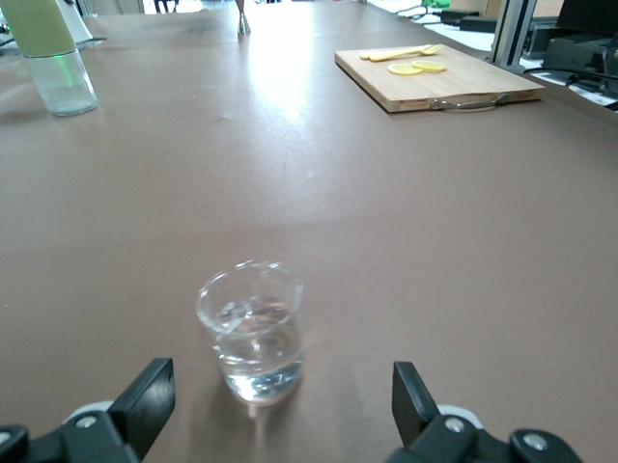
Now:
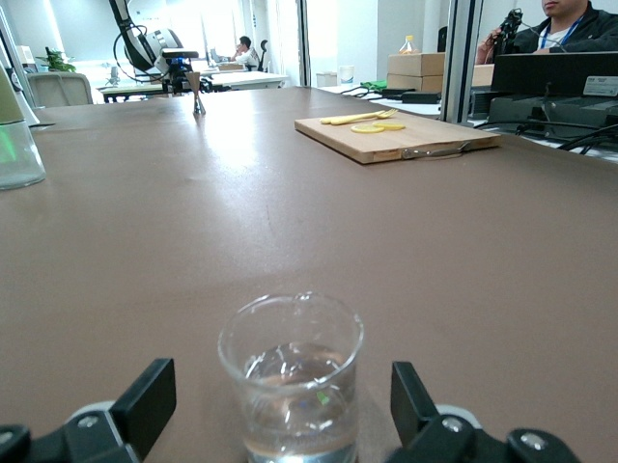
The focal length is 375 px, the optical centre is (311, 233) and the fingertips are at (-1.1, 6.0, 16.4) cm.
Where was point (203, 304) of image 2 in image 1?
[214, 247]
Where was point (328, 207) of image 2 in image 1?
[343, 161]
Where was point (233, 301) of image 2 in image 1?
[239, 247]
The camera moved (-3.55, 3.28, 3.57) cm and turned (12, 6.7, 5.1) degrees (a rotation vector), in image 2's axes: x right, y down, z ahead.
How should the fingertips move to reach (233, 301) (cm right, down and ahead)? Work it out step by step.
Same point in image 1: (239, 247)
Lens distortion: small
Corrected for the turn = (239, 247) rotated by (-12, -6.7, -5.1) degrees = (194, 338)
Disparity in x = 194 − 233 = -39 px
Pixels from centre = 194 − 311 = -117 px
Depth = (focal length × move right − pixels from centre × move ahead) / disparity = (375 × (-3.55) − (-117) × 3.57) / (-39) = (-1331.25 − (-417.69)) / (-39) = -913.56 / (-39) = 23.4 cm
Right of the camera = (x − centre x) × depth / focal length = (233 − 311) × 23.4 / 375 = -4.9 cm
Down from the camera = (y − centre y) × depth / focal length = (301 − 233) × 23.4 / 375 = 4.2 cm
Offset = (right, down, depth) − fingertips = (-4.9, 4.2, 23.4) − (-1.1, 6.0, 16.4) = (-3.8, -1.8, 7.0) cm
Between the fingers? no
